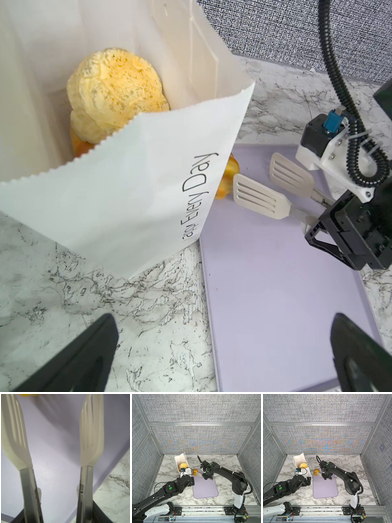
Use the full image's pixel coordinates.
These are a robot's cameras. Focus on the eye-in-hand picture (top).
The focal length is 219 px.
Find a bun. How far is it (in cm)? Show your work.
Position in the image: (113, 92)
Edges: (70, 112), (154, 69)
Size in the image = √((154 − 70)² + (112 − 69)²) = 94 px
True size ≈ 8.4 cm
Distance from the camera = focal length × true size / size in the image = 219 × 8.4 / 94 = 19.6 cm
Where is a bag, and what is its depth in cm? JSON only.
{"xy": [120, 190], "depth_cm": 10.6}
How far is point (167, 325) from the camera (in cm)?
29.4
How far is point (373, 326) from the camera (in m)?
0.35
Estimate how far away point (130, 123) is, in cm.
7.7
